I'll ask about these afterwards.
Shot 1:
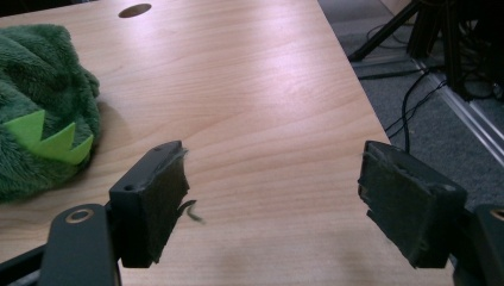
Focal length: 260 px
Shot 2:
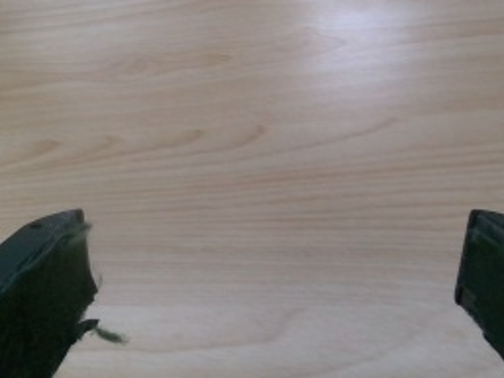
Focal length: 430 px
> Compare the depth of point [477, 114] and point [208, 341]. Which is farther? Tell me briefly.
Probably point [477, 114].
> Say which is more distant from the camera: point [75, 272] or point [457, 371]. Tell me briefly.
Point [457, 371], by depth.
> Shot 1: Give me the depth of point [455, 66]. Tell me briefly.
Roughly 39.9 inches from the viewpoint.
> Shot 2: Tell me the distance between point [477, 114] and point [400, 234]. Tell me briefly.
About 3.0 inches apart.
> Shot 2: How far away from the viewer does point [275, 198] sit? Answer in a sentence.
It's about 7.8 inches away.
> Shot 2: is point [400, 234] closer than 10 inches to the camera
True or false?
true
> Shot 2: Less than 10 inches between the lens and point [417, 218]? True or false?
true
